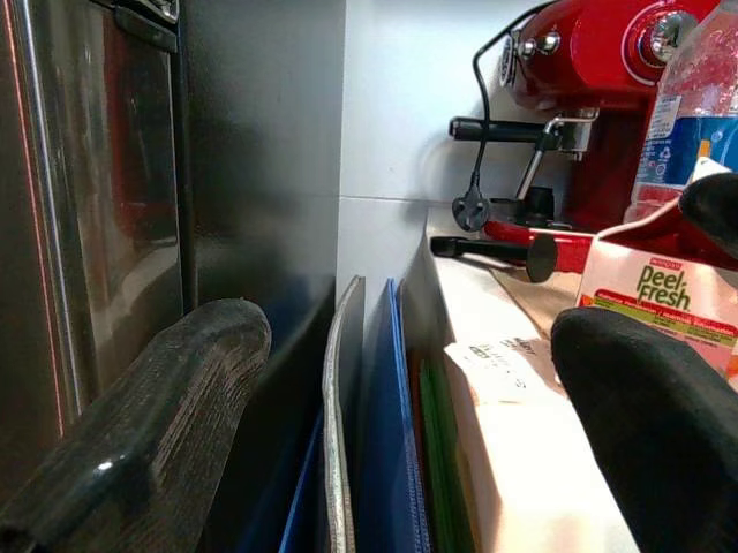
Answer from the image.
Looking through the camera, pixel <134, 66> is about 0.148 meters away.
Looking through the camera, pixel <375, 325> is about 0.765 meters away.
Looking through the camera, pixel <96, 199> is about 0.138 meters away.
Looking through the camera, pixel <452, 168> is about 0.701 meters away.
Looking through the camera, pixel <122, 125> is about 0.146 meters away.
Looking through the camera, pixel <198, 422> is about 0.068 meters away.
